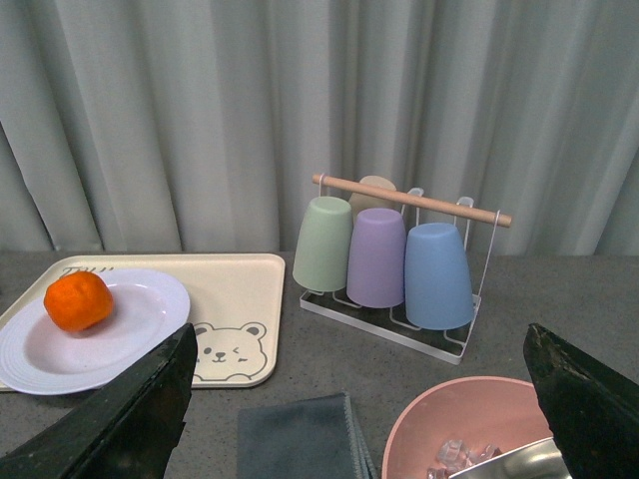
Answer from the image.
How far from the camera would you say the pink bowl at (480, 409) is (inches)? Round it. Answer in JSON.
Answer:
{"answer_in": 14}
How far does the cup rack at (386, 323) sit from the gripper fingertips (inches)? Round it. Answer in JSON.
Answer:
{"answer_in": 18}
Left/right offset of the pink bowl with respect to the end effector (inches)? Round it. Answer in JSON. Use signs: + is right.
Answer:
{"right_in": 5}
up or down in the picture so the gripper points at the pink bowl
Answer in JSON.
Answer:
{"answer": "down"}
